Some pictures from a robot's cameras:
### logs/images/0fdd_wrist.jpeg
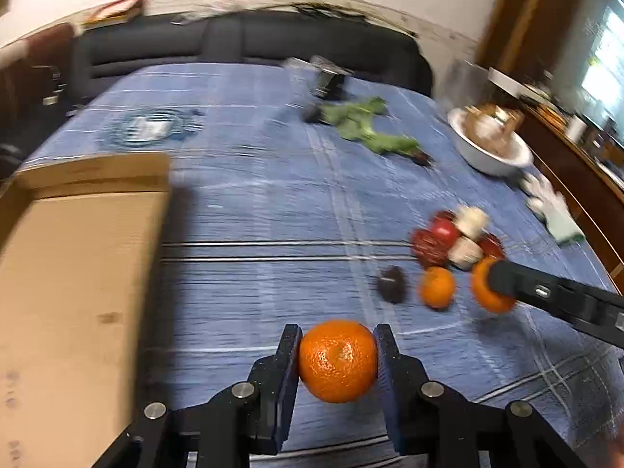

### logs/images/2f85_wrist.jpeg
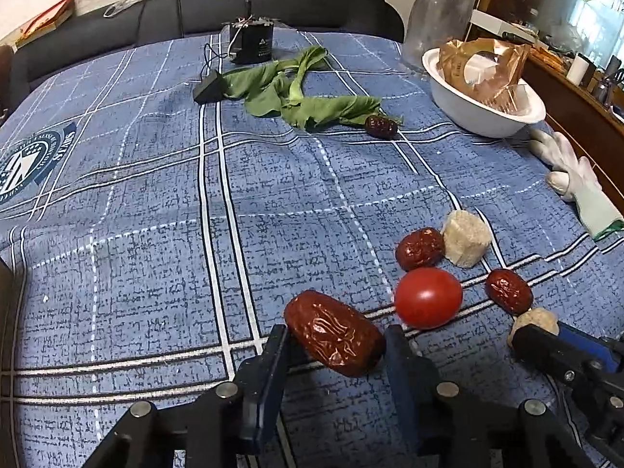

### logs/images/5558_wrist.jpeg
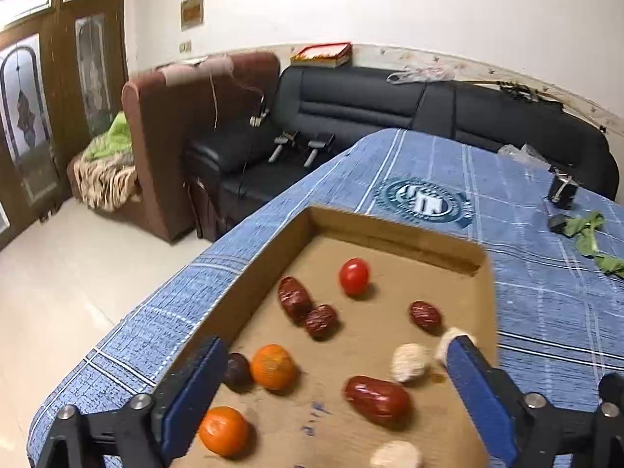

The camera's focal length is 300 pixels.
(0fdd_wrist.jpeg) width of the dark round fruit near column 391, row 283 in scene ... 0.9 inches
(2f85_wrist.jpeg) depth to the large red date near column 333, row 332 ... 4.4 inches
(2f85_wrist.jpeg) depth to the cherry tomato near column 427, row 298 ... 4.9 inches
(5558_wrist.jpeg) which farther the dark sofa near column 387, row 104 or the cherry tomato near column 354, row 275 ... the dark sofa
